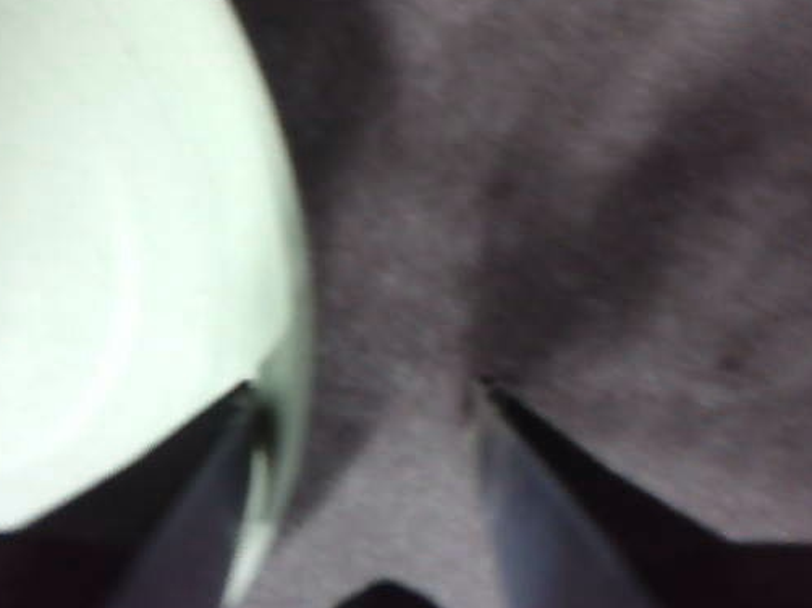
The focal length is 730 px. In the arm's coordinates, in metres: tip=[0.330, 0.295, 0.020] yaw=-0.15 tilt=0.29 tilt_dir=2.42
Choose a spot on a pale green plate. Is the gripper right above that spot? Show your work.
Pale green plate: pixel (26, 196)
Going straight down, the gripper lands at: (385, 382)
Error right in the image ≈ -0.074 m
Error up in the image ≈ 0.033 m
Image right, in the arm's axes = (cos(yaw), sin(yaw)) = (cos(-0.15), sin(-0.15)) = (0.989, -0.149)
Image up, in the arm's axes = (-sin(yaw), cos(yaw)) = (0.149, 0.989)
Move = error right × image right + error up × image up = -0.074 × (0.989, -0.149) + 0.033 × (0.149, 0.989) = (-0.068, 0.044) m
Target = tip + move = (0.330, 0.295) + (-0.068, 0.044) = (0.262, 0.339) m
Distance to move = √((-0.068)² + 0.044²) = 0.081 m
Lined up (within 0.02 m)? 0.081 ≥ 0.02, so no
